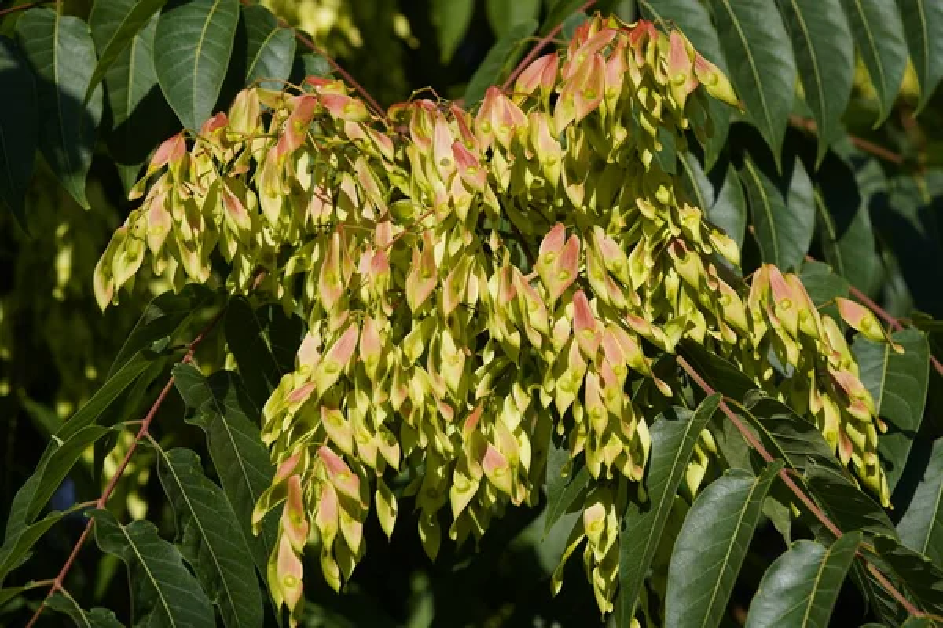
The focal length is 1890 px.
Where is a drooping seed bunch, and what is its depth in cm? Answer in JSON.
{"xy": [480, 294], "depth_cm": 65.1}
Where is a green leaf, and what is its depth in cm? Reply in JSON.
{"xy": [659, 496], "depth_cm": 65.9}
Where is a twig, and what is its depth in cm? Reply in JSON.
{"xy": [794, 487], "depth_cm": 67.5}
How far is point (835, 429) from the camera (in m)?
0.690
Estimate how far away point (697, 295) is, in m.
0.677
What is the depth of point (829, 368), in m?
0.704
